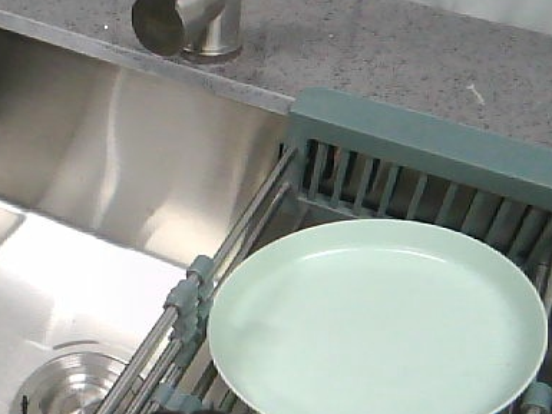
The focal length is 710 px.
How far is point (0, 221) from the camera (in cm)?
68.5
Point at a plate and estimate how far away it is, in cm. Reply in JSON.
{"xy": [373, 335], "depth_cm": 41.7}
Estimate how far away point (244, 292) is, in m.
0.445
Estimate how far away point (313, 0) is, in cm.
57.5
